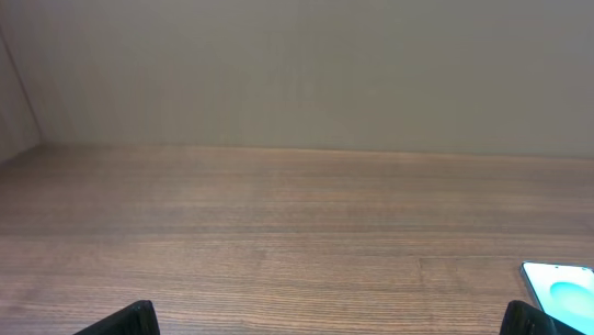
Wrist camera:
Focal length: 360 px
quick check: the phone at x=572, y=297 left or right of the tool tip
right

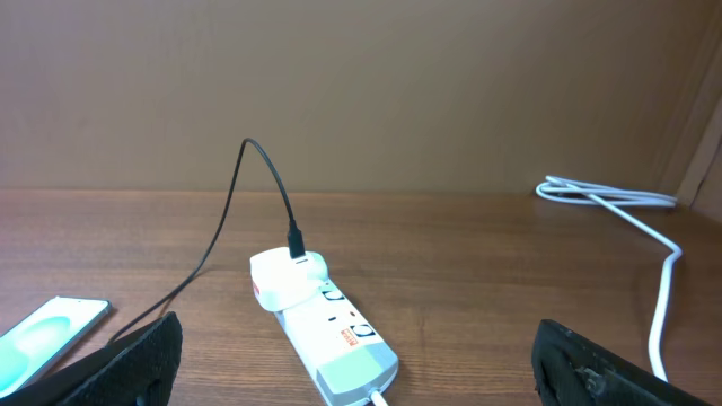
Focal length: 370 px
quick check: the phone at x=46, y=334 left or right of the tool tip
left

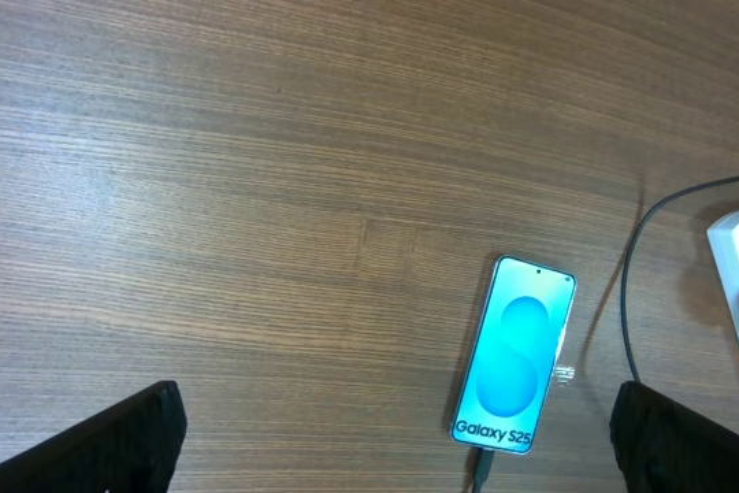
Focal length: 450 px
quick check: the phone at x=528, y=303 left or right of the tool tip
right

